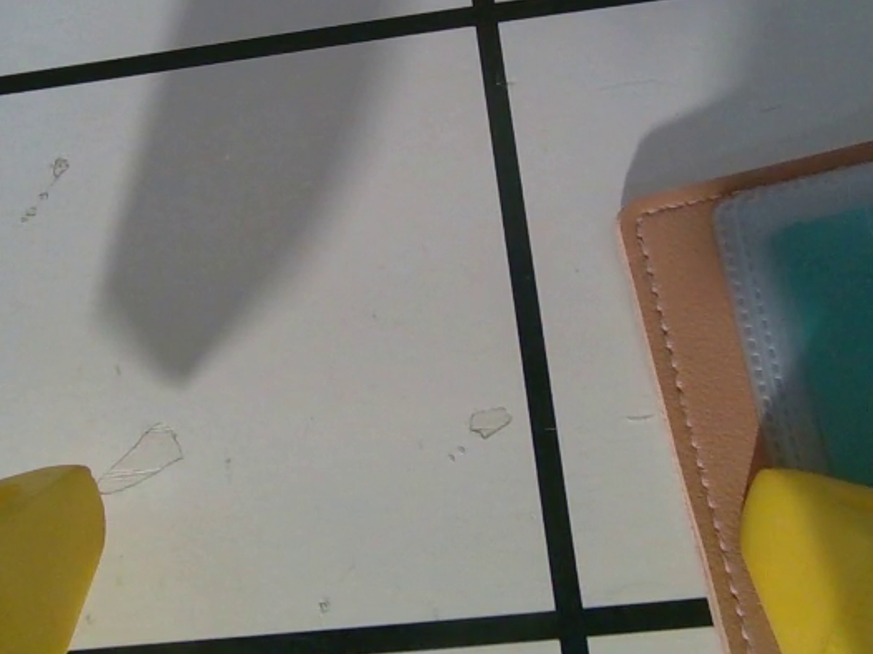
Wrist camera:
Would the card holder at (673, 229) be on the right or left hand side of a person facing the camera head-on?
left
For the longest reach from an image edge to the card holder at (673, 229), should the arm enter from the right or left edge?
left
